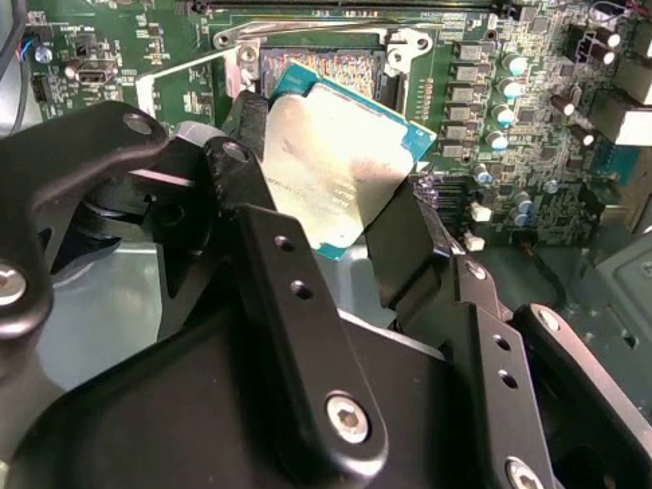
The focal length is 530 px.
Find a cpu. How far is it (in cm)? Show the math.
Location: (336, 174)
Endpoints: (265, 133), (390, 199)
Size in the image = √((390 - 265)² + (199 - 133)²) = 141 px
Physical size ≈ 4.0 cm
Depth = focal length × physical size / size in the image = 530 × 4.0 / 141 = 15.0 cm
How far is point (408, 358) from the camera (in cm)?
8.9
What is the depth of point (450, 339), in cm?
9.8
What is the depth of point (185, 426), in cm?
6.1
